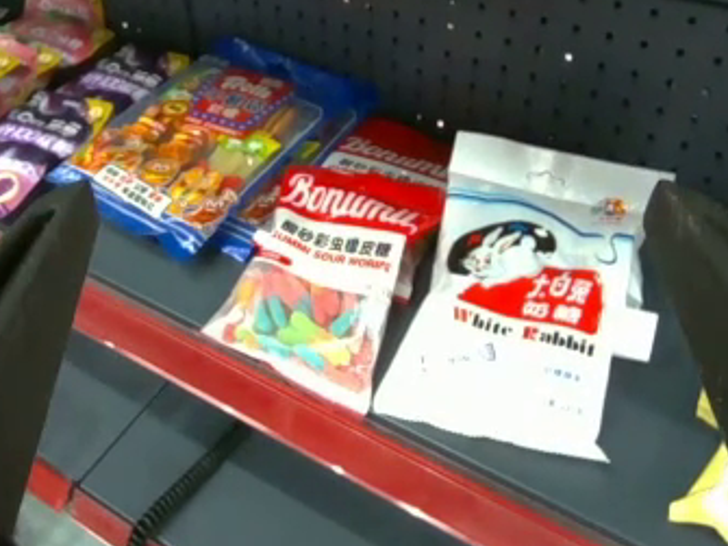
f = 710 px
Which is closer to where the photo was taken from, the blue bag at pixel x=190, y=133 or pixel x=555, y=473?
pixel x=555, y=473
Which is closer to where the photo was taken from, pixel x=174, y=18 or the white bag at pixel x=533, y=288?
white bag at pixel x=533, y=288
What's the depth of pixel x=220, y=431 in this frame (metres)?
0.894
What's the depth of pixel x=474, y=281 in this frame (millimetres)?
476
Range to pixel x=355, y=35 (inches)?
25.2
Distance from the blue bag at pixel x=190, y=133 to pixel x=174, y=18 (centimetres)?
20.4
